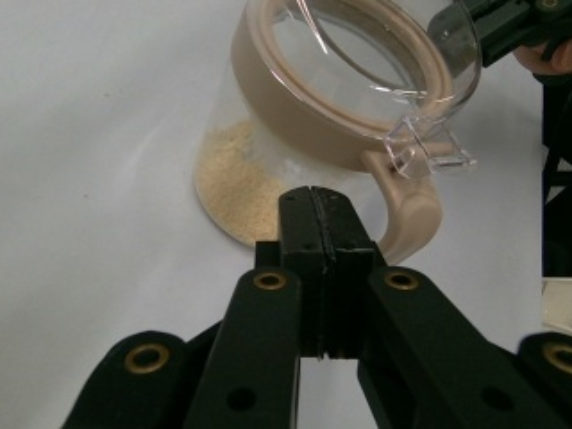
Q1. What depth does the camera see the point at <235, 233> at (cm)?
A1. 18.3

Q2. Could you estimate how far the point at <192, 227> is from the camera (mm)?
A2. 181

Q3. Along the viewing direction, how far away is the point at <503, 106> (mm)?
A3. 338

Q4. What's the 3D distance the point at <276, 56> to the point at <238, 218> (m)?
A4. 0.081

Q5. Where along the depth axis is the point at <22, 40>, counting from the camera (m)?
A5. 0.192

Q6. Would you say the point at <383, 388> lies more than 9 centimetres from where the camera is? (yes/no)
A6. No.

